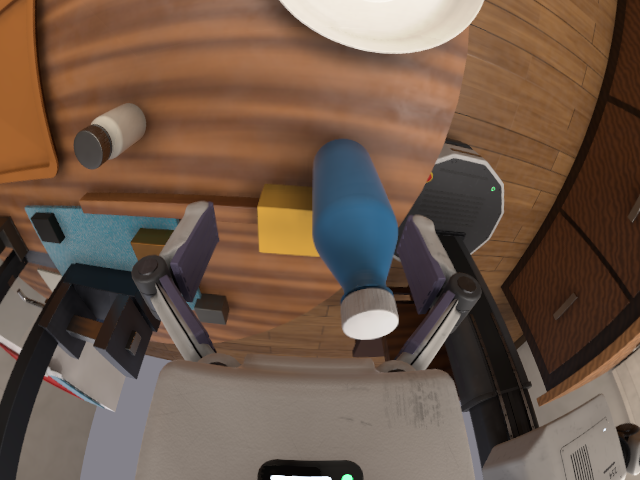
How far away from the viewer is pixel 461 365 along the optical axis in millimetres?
624

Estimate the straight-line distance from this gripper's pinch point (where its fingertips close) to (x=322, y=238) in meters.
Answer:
0.061

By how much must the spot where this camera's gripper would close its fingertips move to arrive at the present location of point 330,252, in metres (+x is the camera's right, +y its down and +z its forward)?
(0.012, 0.016, 0.052)

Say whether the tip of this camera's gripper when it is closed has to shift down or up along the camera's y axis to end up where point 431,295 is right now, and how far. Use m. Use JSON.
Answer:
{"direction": "down", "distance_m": 0.030}

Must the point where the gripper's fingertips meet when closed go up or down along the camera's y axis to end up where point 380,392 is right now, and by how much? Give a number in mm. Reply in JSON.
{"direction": "down", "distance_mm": 39}

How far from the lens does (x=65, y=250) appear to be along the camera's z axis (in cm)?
38.6

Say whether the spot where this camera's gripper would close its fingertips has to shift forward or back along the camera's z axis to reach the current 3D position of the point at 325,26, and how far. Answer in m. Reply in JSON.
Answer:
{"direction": "forward", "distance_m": 0.051}

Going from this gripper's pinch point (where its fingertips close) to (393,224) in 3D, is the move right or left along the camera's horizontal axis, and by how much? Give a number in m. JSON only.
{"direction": "right", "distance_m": 0.060}

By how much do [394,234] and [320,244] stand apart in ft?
0.182

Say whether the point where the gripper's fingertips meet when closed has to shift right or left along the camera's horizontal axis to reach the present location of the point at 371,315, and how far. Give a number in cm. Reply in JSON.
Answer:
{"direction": "right", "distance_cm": 3.3}

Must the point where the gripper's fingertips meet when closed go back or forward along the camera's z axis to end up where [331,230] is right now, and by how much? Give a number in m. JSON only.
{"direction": "forward", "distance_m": 0.054}

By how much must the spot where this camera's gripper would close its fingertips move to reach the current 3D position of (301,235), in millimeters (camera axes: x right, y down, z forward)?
(-17, 2, 184)

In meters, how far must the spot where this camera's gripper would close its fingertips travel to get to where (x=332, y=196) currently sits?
0.076

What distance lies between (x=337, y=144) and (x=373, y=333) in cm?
20.3

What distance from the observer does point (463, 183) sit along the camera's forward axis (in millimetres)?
883

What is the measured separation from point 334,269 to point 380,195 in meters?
0.071

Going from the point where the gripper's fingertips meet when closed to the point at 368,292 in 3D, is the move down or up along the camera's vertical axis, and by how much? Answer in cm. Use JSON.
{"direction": "down", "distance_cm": 3.7}

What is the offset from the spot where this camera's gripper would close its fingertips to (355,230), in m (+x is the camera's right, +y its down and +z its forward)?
(0.029, 0.001, 0.045)

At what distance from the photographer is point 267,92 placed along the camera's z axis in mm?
260

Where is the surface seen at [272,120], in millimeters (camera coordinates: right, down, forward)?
(-53, -134, 282)
